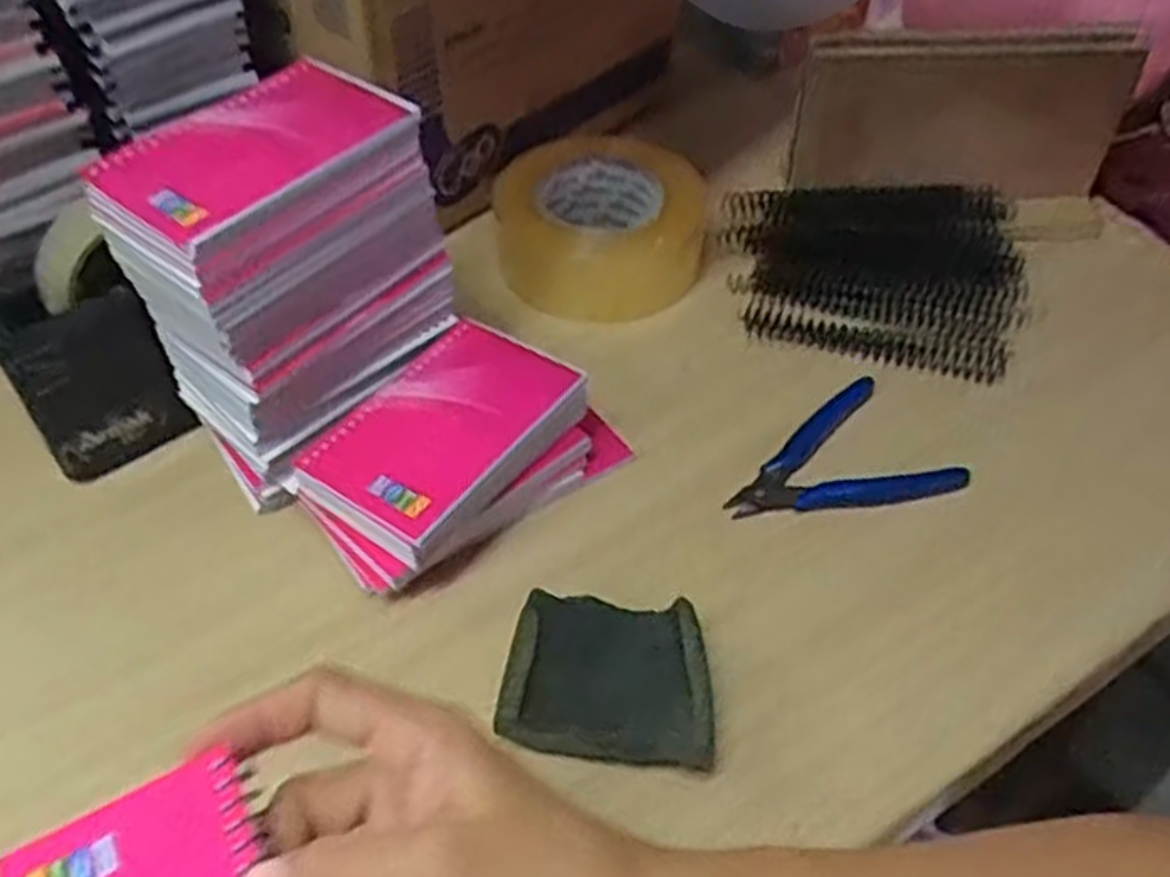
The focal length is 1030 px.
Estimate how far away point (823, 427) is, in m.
0.54
